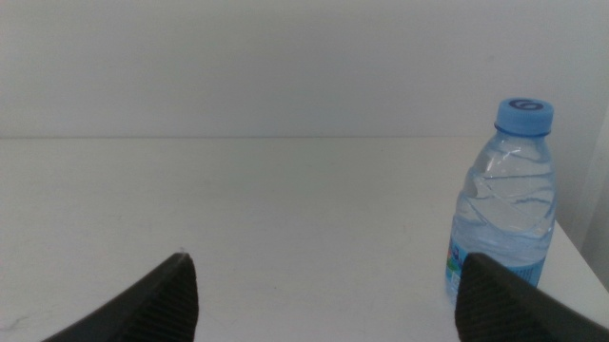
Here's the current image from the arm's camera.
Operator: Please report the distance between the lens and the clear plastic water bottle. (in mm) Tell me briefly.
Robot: The clear plastic water bottle sits 266 millimeters from the camera.
